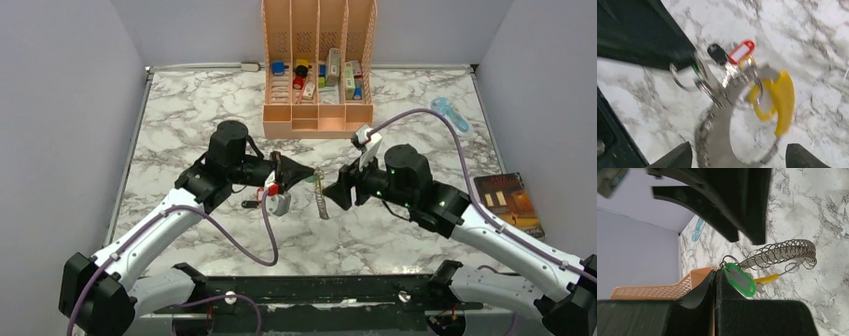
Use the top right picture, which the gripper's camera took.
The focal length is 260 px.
The image puts the red-tagged key at column 743, row 51 at a depth of 0.402 m.
The straight-line distance between the gripper tips and the black key at column 716, row 54 is 0.295 m.
